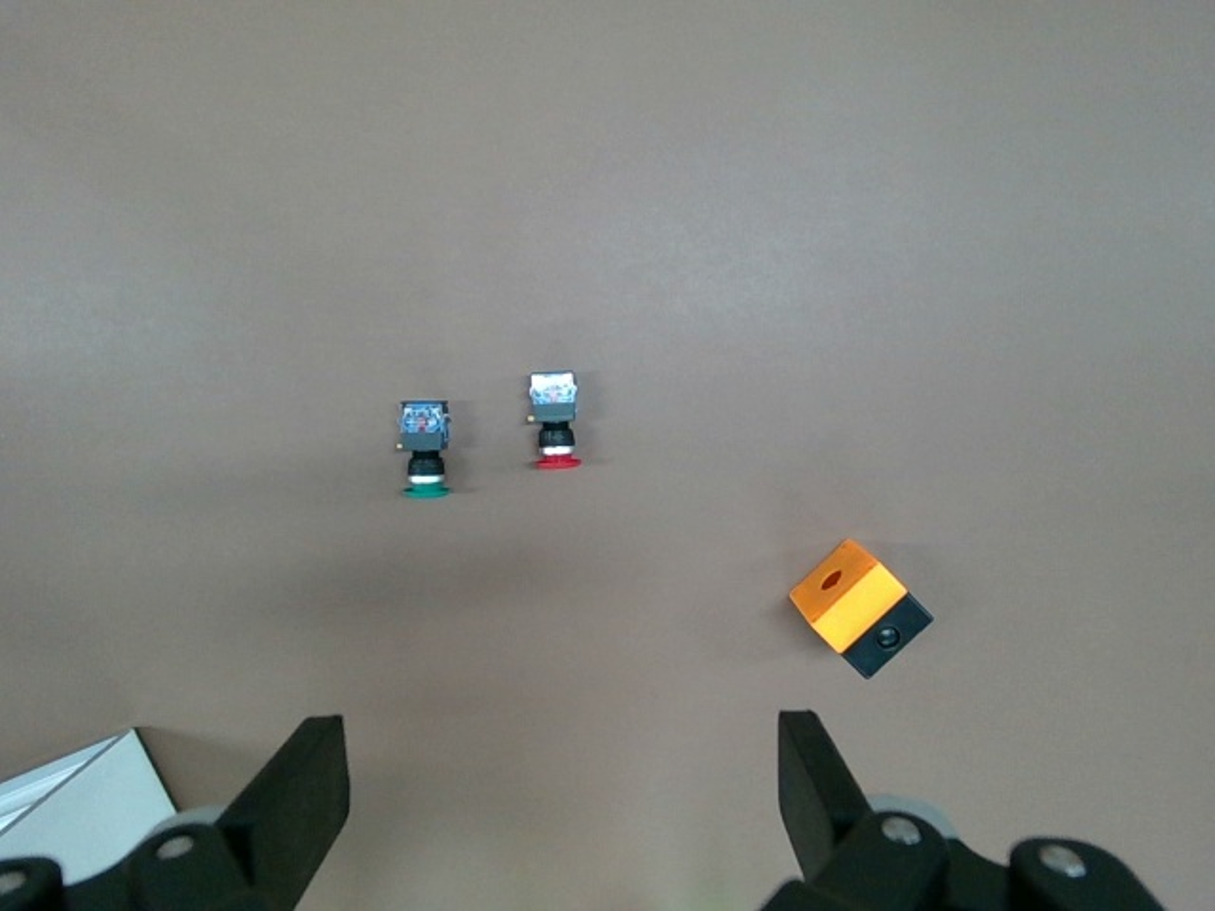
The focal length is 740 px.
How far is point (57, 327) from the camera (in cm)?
59.5
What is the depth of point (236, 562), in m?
0.627
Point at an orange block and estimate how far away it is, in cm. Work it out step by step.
Location: (849, 589)
Opposite edges: (813, 626), (879, 563)
Apparent size = √((879 − 813)² + (626 − 563)²) = 91 px
Actual size ≈ 6.9 cm
Distance from the camera = focal length × actual size ÷ apparent size = 740 × 6.9 ÷ 91 = 56.1 cm
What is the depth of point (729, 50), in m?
0.566
